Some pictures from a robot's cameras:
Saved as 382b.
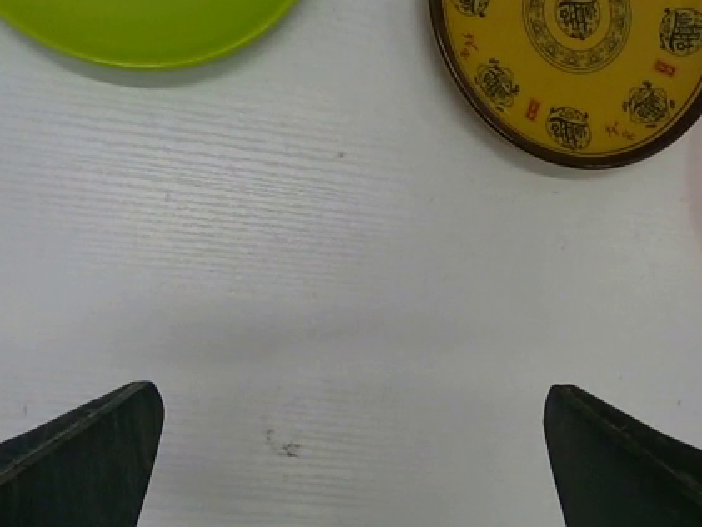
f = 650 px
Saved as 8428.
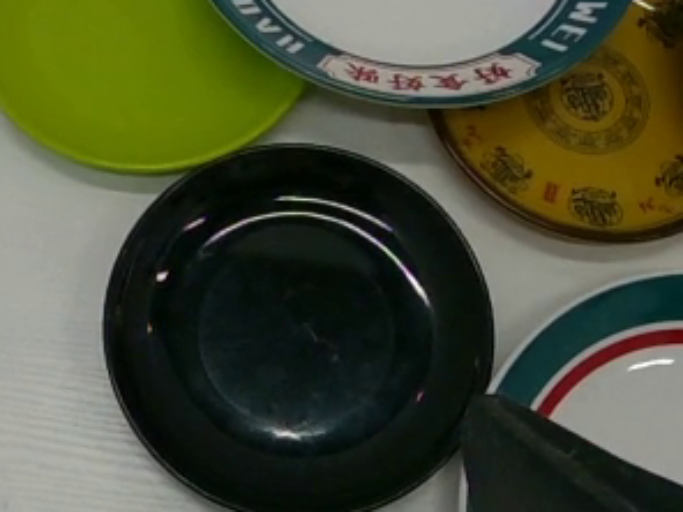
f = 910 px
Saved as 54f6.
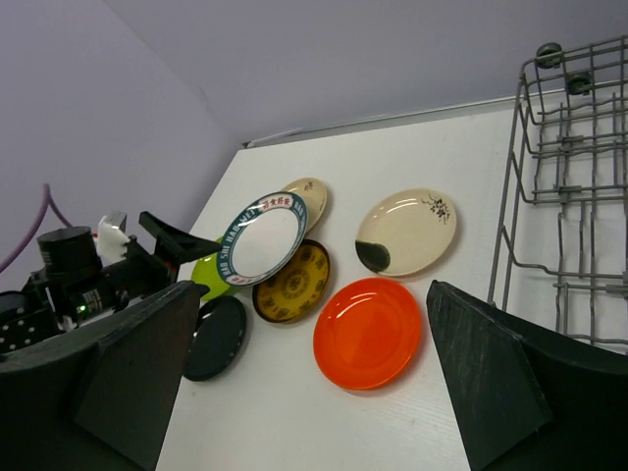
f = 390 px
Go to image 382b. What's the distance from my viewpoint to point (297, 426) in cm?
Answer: Looks like 28.1 centimetres.
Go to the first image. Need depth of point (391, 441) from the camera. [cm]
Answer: It's 28.8 centimetres away.
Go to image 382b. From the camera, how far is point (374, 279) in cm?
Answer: Somewhere near 28.9 centimetres.
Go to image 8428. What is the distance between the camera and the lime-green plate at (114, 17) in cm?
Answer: Close to 39.4 centimetres.
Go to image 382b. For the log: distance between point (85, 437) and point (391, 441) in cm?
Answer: The distance is about 19.4 centimetres.
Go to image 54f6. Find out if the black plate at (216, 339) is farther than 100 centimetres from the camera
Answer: no
